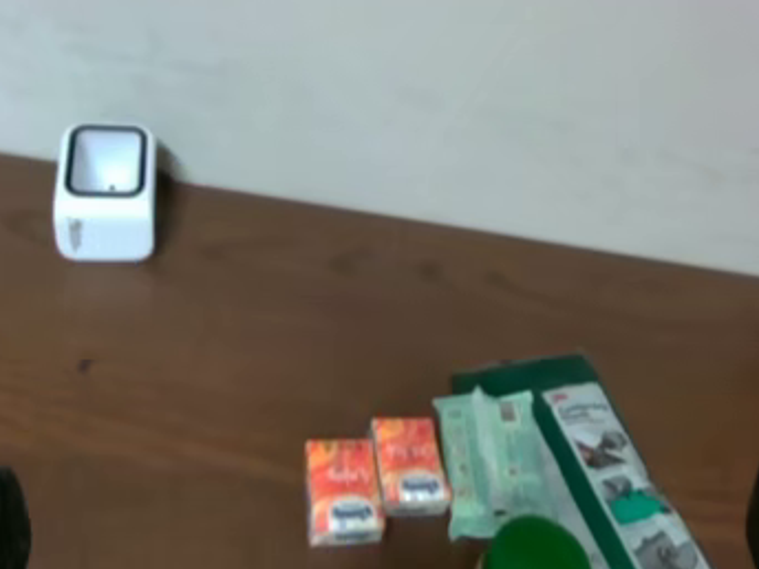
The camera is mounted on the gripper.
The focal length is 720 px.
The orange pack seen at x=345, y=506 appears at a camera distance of 0.517 metres.
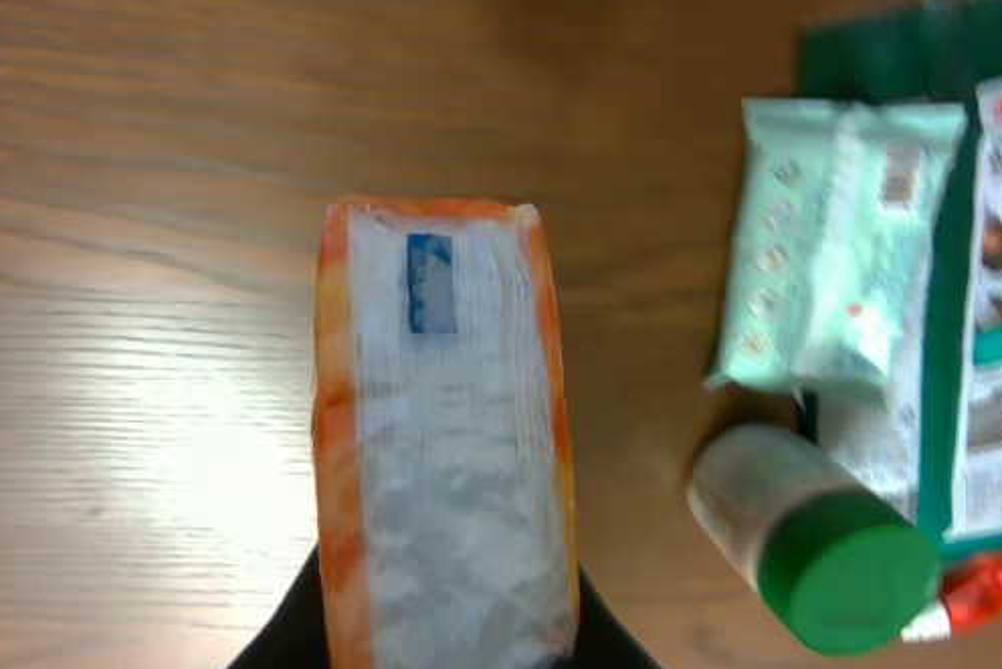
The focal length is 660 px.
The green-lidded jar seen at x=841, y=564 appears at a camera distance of 0.254 metres.
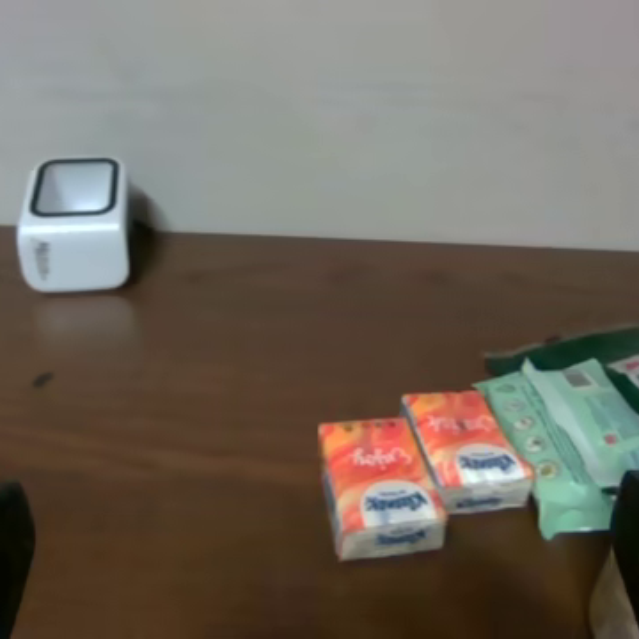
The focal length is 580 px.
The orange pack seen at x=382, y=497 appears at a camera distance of 0.281 metres.
